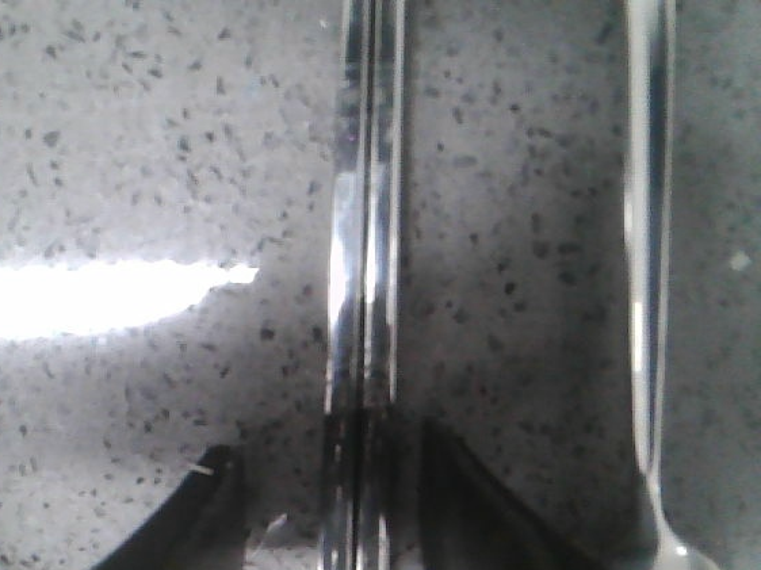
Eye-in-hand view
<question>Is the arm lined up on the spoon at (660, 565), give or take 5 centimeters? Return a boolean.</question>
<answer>False</answer>
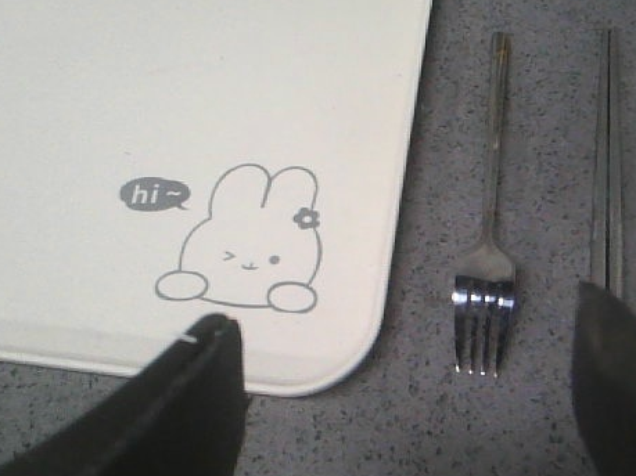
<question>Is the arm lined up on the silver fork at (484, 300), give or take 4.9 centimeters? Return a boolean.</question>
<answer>False</answer>
